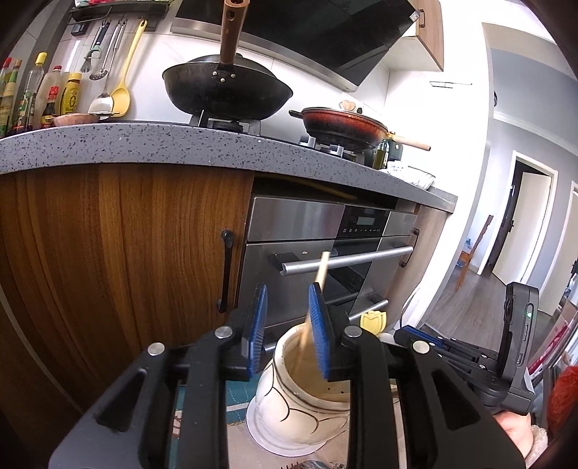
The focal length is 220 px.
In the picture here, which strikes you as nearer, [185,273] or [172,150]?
[172,150]

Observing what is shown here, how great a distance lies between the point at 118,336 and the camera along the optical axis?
0.897 ft

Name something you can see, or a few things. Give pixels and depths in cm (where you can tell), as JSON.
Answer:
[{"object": "grey speckled counter", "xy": [145, 144], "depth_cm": 18.7}, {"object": "red pan", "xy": [343, 126], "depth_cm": 62.0}, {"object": "wooden chopstick", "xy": [322, 271]}, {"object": "wok", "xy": [228, 90], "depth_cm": 38.4}, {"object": "cream vase", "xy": [289, 408], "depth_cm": 12.0}]

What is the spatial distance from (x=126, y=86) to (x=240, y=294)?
2.535 feet

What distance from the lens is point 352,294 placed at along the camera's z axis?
618mm

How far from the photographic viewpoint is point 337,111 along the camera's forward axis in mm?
598

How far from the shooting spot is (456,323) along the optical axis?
1.297 metres

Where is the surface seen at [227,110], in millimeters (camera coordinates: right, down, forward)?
(-136, -292, 444)

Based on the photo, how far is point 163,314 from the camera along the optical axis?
1.018 feet

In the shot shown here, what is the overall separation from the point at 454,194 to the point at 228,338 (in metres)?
1.181

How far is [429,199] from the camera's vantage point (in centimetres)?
61.3

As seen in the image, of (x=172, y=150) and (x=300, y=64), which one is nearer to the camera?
(x=172, y=150)

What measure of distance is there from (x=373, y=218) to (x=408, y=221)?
221mm

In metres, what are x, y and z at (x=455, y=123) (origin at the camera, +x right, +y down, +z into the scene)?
(0.868, -0.579, 0.777)

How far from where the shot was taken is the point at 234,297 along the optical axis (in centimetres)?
37.8

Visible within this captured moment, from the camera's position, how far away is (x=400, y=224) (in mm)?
606

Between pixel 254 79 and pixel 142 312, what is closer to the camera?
pixel 142 312

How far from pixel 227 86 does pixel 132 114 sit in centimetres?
44.9
